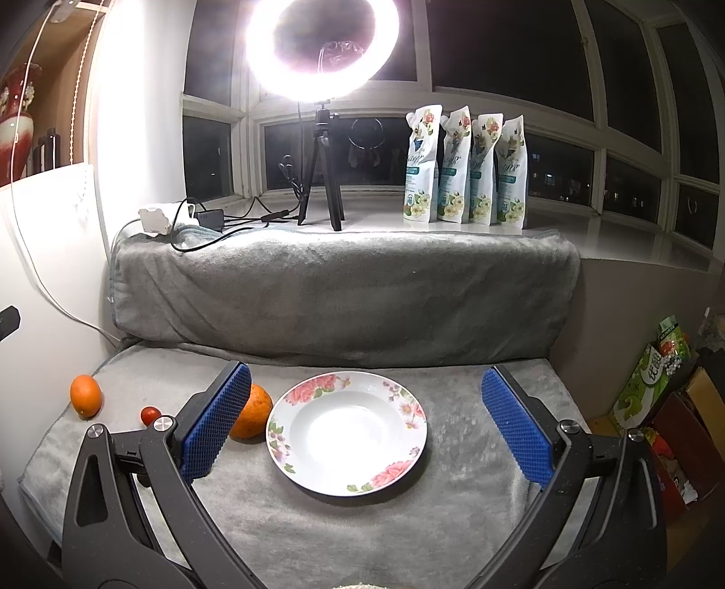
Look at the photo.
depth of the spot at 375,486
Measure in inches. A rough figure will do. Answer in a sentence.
The camera is separated from the spot at 375,486 by 8 inches.
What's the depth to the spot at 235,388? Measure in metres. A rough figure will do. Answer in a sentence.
The estimated depth of the spot at 235,388 from the camera is 0.09 metres.
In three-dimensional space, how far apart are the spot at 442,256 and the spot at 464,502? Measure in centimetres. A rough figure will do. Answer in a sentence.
Measured point to point, the spot at 442,256 and the spot at 464,502 are 29 centimetres apart.
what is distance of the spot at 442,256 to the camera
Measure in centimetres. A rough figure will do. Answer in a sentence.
The spot at 442,256 has a depth from the camera of 35 centimetres.
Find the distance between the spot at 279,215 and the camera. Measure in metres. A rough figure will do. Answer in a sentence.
The camera sees the spot at 279,215 at a depth of 0.52 metres.
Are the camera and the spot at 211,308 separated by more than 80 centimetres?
No
